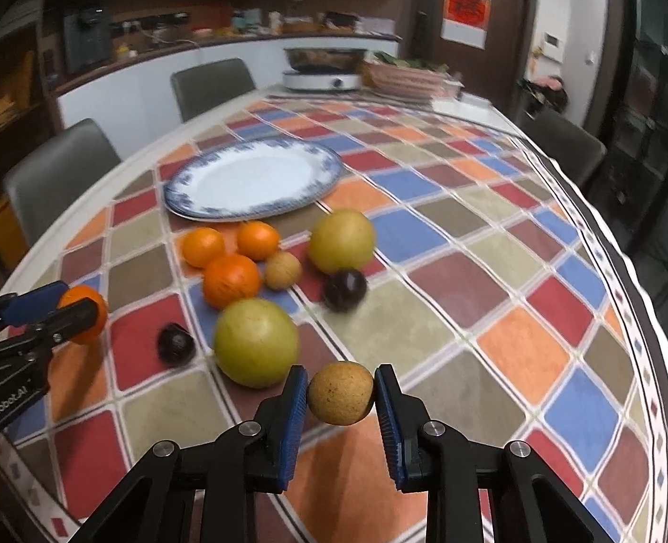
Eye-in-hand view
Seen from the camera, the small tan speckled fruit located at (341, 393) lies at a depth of 10.2 centimetres.
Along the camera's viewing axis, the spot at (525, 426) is 13.7 centimetres out.
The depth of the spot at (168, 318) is 19.2 centimetres.
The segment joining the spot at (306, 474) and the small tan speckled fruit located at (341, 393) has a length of 6.5 centimetres.
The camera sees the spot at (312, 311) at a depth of 20.1 centimetres.
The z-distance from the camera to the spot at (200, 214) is 26.4 centimetres.
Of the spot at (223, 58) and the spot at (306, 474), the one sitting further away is the spot at (223, 58).
